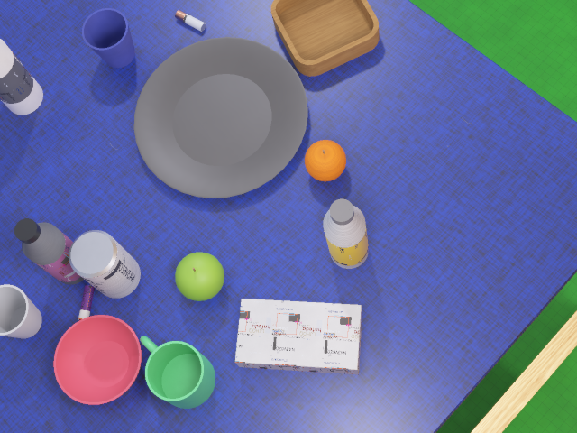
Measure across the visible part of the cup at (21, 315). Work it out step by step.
Real span ~ 6.6 cm
Edge pixels: (21, 290), (21, 337)
Span in the image = 337 - 290 = 47 px
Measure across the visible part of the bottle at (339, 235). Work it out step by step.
Real span ~ 5.2 cm
Edge pixels: (325, 238), (365, 230)
Span in the image = sqrt((365 - 325)**2 + (238 - 230)**2) = 41 px
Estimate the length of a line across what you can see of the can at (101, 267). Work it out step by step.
Real span ~ 6.4 cm
Edge pixels: (87, 281), (122, 247)
Span in the image = sqrt((122 - 87)**2 + (281 - 247)**2) = 49 px
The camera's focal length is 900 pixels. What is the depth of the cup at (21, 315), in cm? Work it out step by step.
Distance from the camera = focal length * real span / span in the image = 900 * 6.6 / 47 = 126.4 cm
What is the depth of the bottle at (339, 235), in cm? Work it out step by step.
Distance from the camera = focal length * real span / span in the image = 900 * 5.2 / 41 = 114.1 cm
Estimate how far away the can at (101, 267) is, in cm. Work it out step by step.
Distance from the camera = focal length * real span / span in the image = 900 * 6.4 / 49 = 117.6 cm
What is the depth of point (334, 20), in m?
1.397
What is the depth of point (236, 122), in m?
1.359
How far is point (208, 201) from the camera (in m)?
1.327
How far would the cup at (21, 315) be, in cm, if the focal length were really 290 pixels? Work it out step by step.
Distance from the camera = focal length * real span / span in the image = 290 * 6.6 / 47 = 40.7 cm
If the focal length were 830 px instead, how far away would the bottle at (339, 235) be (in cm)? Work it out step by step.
Distance from the camera = focal length * real span / span in the image = 830 * 5.2 / 41 = 105.3 cm
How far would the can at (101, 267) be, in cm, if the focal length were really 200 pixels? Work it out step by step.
Distance from the camera = focal length * real span / span in the image = 200 * 6.4 / 49 = 26.1 cm
